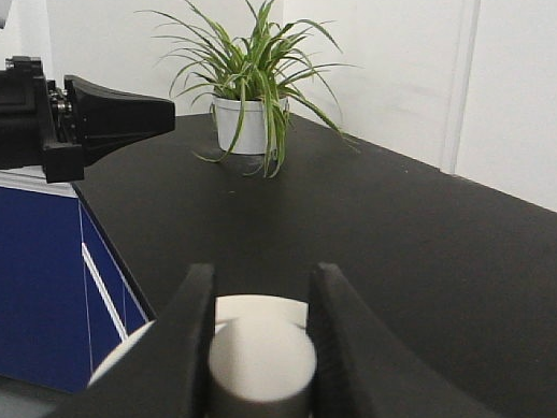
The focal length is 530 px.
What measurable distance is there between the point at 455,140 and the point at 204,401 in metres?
1.130

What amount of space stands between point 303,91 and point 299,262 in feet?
2.994

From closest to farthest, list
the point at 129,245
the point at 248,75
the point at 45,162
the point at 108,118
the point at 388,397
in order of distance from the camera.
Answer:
the point at 388,397 → the point at 45,162 → the point at 108,118 → the point at 129,245 → the point at 248,75

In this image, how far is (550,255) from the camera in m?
0.851

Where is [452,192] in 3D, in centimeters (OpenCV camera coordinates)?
(35.3, -3.4, 109.4)

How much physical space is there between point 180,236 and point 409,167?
621mm

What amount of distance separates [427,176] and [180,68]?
779 millimetres

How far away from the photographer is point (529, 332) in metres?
0.655

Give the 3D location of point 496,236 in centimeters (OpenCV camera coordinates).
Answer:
(36.2, 4.5, 90.4)

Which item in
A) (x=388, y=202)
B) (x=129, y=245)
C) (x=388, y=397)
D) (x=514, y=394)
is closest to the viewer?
(x=388, y=397)

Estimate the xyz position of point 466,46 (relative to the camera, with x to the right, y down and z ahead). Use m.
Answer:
(0.381, -0.331, 1.076)

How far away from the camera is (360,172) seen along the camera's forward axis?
1.165 meters

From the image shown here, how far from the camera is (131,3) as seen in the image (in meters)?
1.385

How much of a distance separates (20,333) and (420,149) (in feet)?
3.778

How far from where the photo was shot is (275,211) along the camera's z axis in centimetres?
94.2

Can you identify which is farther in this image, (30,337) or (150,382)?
(30,337)

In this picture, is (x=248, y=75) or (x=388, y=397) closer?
(x=388, y=397)

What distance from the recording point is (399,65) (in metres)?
1.240

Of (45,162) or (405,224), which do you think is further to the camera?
(405,224)

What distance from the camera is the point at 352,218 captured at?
939 millimetres

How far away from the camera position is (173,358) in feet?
0.262

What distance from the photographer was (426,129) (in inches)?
47.66

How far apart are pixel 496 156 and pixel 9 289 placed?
121.7cm
